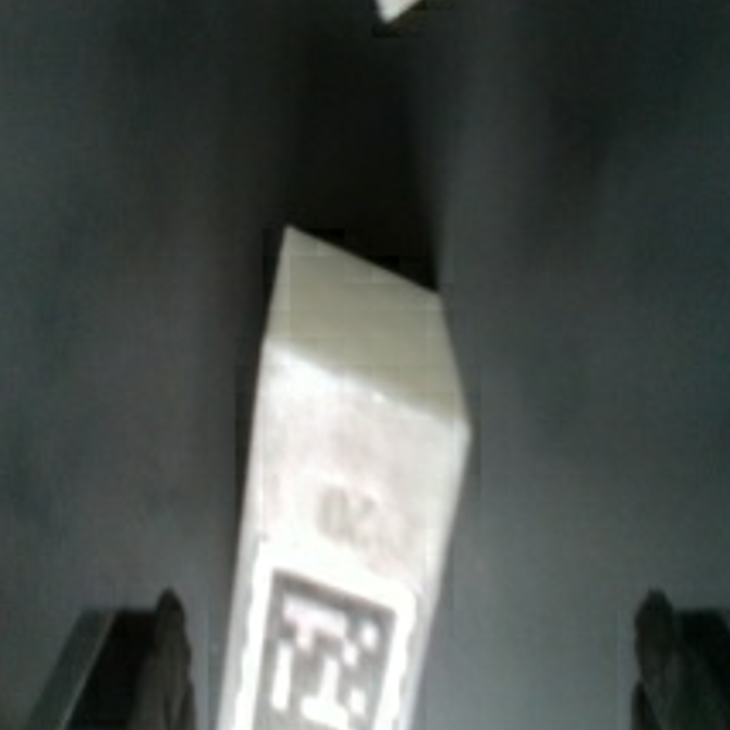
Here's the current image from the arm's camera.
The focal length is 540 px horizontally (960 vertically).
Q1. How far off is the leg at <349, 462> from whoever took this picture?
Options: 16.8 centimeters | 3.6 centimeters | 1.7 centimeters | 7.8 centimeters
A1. 7.8 centimeters

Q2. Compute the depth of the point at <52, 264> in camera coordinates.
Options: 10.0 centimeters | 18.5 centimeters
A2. 10.0 centimeters

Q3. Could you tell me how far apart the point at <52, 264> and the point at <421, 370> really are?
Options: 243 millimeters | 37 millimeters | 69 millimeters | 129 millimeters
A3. 69 millimeters

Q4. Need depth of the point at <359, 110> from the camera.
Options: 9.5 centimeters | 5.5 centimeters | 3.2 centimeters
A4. 9.5 centimeters

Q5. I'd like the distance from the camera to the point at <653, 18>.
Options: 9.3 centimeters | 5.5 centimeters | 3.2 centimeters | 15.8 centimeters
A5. 9.3 centimeters

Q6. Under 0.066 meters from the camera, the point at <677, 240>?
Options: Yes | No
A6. No

